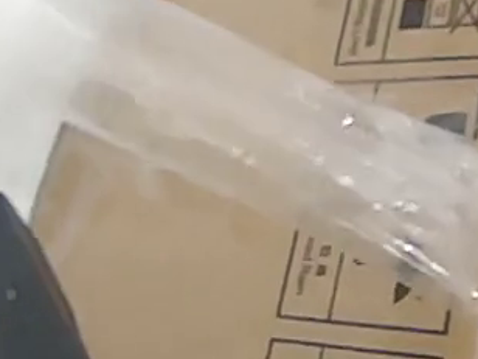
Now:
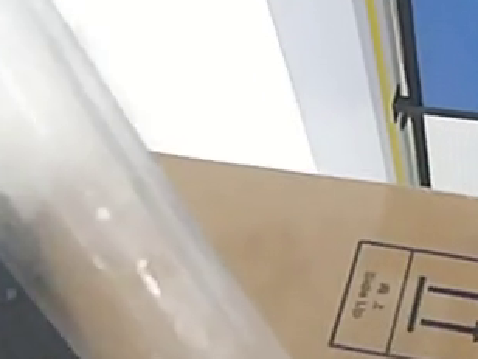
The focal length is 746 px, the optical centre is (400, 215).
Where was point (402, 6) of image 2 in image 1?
out of view
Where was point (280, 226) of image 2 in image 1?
out of view
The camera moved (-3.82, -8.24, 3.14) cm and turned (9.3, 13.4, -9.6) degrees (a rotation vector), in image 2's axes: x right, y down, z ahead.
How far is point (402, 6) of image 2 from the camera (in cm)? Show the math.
In image 1: out of view, so can't triangulate
Depth by eye ≈ 306.1 cm
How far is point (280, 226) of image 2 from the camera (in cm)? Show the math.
In image 1: out of view, so can't triangulate
Depth by eye ≈ 22.2 cm
